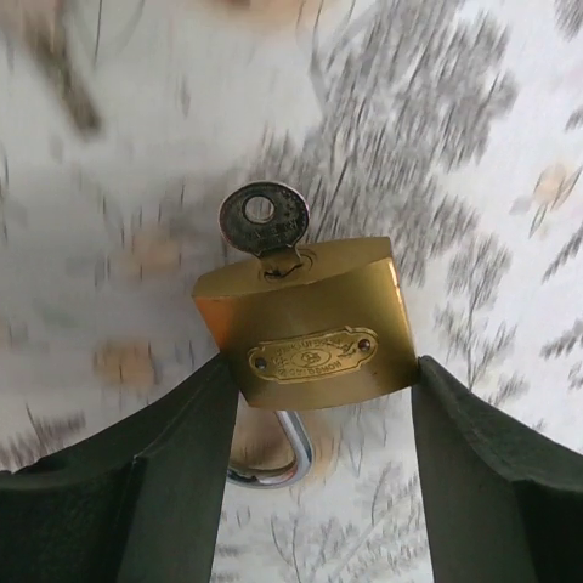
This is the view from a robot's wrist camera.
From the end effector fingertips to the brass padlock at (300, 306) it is 3.5 centimeters.
